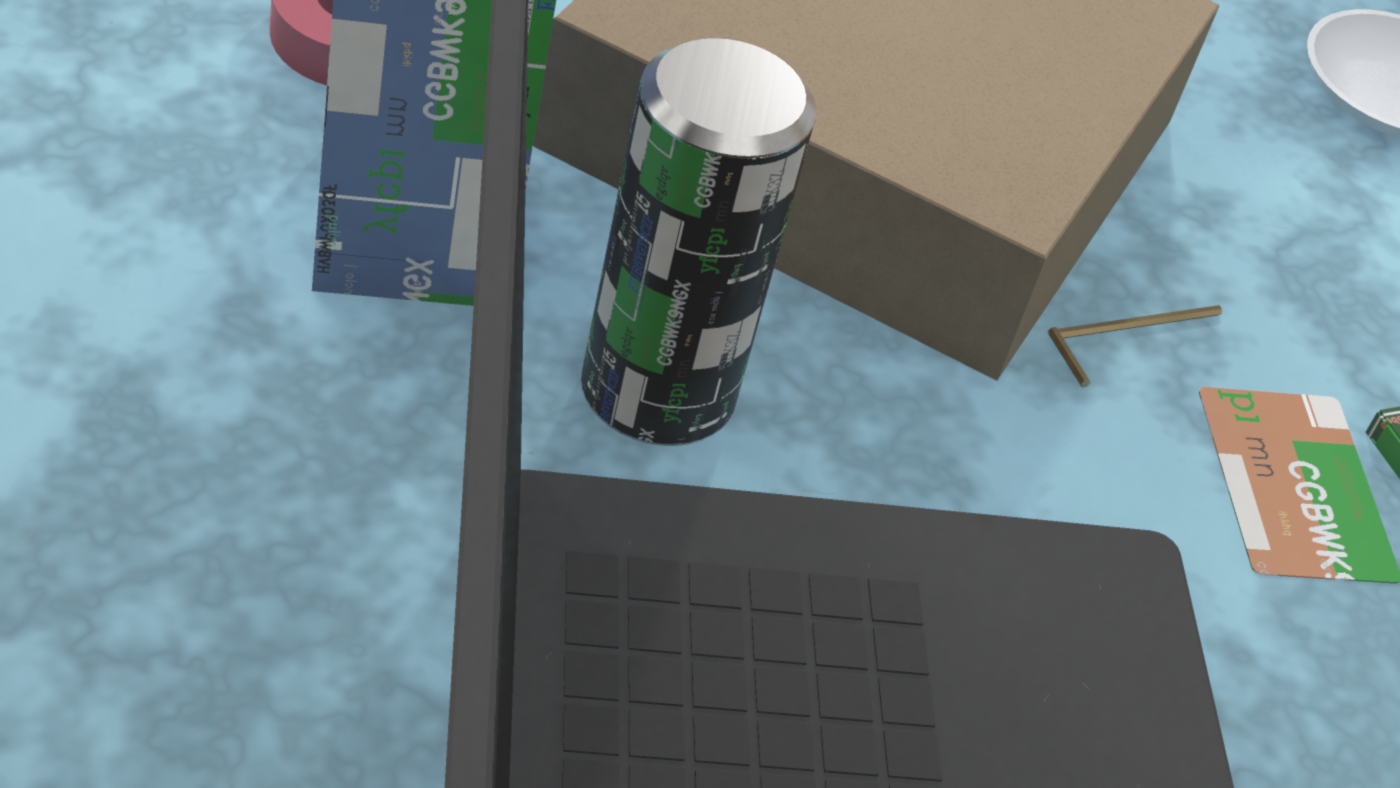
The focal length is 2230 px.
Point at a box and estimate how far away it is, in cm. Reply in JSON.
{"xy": [916, 138], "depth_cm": 77.4}
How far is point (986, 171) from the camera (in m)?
0.77
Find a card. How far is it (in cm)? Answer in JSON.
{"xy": [1298, 486], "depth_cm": 77.6}
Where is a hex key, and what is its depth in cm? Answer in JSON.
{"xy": [1116, 326], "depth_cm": 81.4}
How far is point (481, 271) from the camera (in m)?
0.47
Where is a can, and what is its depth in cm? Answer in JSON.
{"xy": [694, 238], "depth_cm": 66.5}
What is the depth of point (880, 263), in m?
0.78
